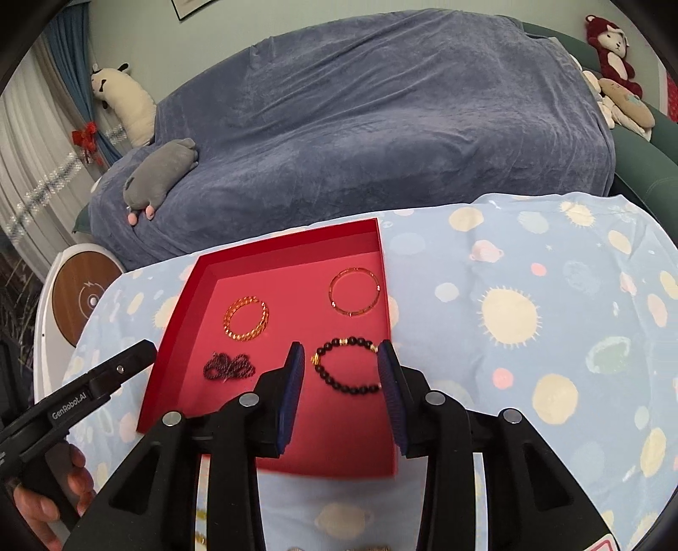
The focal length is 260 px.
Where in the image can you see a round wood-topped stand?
[85,297]

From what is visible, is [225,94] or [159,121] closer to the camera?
[225,94]

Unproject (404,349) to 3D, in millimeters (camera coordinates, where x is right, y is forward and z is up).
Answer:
(56, 221, -56)

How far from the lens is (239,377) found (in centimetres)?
24.1

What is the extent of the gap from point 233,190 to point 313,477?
0.822 meters

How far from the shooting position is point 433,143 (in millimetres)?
628

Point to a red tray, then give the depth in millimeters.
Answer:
(187,305), 284 millimeters

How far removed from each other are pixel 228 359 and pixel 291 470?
136mm

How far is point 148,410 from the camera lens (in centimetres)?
19.2

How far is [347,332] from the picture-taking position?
0.247 meters

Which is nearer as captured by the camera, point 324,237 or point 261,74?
point 324,237

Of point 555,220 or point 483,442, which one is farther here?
point 555,220

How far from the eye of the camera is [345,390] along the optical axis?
0.206m

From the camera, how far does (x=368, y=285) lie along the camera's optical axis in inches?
10.88

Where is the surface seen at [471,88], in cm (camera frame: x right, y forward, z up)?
(50.1, 69.8, 75.1)

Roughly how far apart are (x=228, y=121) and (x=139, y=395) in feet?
4.043

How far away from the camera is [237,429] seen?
6.3 centimetres

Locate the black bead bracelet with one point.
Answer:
(326, 375)

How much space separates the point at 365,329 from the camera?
9.61 inches

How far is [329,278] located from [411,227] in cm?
12.4

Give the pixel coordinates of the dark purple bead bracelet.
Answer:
[229,368]
